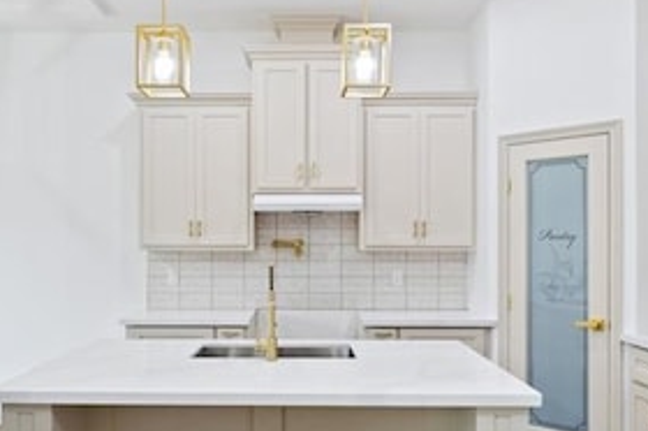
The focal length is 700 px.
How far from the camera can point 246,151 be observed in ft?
16.5

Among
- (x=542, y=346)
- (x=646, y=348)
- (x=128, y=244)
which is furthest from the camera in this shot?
(x=128, y=244)

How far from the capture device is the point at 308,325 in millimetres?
5182

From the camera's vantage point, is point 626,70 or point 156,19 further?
point 156,19

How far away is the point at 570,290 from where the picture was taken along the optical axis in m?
4.42

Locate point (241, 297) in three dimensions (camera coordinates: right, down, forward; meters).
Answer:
(-0.64, 0.63, 5.33)

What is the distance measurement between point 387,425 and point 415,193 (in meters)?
2.50

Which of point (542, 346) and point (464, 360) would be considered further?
point (542, 346)

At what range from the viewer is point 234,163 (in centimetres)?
503

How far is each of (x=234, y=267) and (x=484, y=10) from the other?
101 inches

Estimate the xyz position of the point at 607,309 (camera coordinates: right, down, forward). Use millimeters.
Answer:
(1670, 561, 4236)

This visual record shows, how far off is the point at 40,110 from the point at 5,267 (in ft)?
4.11

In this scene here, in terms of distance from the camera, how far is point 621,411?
4.12 m

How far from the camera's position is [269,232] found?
5.31 m

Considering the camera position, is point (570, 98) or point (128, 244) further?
point (128, 244)

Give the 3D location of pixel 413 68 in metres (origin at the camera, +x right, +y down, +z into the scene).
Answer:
(0.67, -1.12, 5.46)

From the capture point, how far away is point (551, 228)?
4.53 m

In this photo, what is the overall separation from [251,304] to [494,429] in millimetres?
3083

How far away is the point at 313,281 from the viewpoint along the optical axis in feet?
17.5

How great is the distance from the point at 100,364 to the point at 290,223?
2.65 meters

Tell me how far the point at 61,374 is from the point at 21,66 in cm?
355

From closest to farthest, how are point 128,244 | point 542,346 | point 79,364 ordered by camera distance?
1. point 79,364
2. point 542,346
3. point 128,244

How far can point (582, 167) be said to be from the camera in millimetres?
4405
